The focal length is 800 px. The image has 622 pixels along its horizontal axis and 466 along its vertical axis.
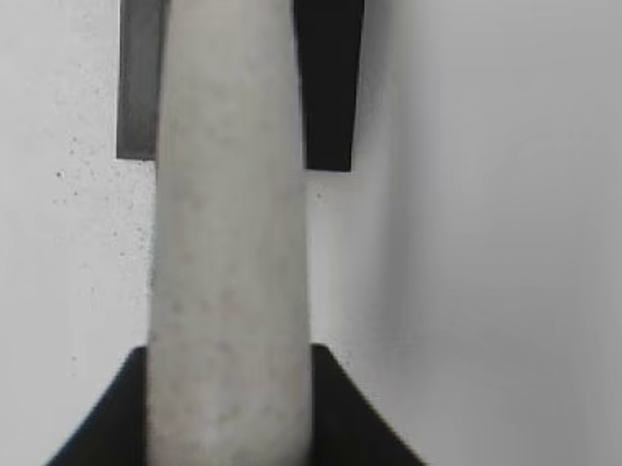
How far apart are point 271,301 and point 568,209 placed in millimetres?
214

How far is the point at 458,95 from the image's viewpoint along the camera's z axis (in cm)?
27.0

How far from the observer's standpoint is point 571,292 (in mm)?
284

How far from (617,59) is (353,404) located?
210mm

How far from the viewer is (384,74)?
26.8cm

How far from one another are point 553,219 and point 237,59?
0.21 m

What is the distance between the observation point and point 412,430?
0.950 ft

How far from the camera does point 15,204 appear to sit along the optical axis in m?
0.27

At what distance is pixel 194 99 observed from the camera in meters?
0.09

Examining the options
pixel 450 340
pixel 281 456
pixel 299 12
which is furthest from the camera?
pixel 450 340

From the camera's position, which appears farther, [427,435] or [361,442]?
[427,435]

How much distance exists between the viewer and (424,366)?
0.937 feet

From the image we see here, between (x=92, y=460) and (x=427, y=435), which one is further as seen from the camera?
(x=427, y=435)

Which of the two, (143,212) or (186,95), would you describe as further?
(143,212)

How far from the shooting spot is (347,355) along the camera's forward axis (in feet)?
0.93

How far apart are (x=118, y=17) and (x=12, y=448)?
15.7 cm

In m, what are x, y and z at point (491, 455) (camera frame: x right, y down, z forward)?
(0.063, 0.079, 0.292)

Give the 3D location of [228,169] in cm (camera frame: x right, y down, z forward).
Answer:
(-0.9, -0.7, 8.5)

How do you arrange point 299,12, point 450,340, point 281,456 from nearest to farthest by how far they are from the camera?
1. point 281,456
2. point 299,12
3. point 450,340

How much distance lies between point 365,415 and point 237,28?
0.05 metres

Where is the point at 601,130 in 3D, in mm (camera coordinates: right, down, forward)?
(94, -33, 274)

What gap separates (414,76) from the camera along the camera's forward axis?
26.8 cm

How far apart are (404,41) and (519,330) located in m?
0.11
